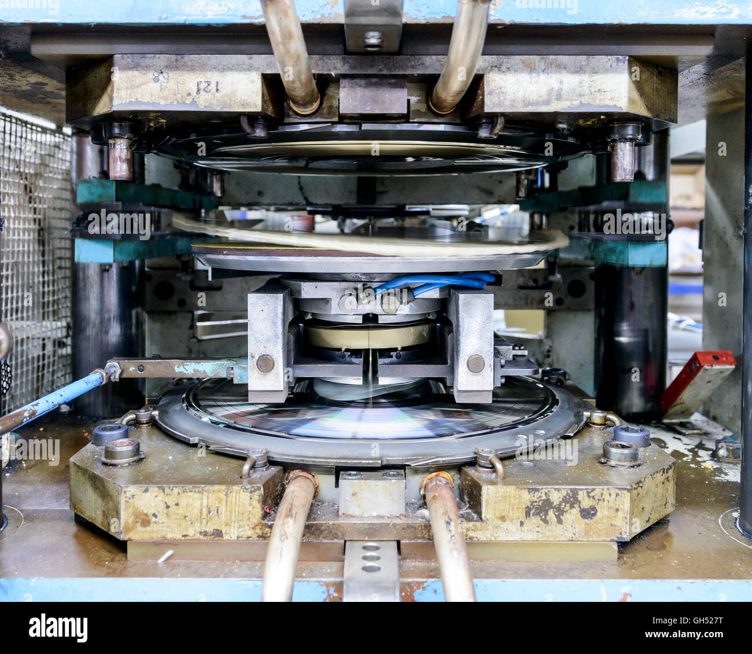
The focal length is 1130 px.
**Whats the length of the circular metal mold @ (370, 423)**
Around 35.5 centimeters.

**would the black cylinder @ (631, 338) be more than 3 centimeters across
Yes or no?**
Yes.

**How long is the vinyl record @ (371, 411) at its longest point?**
Around 30.6 centimeters.

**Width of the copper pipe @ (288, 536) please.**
Around 2.1 centimeters.

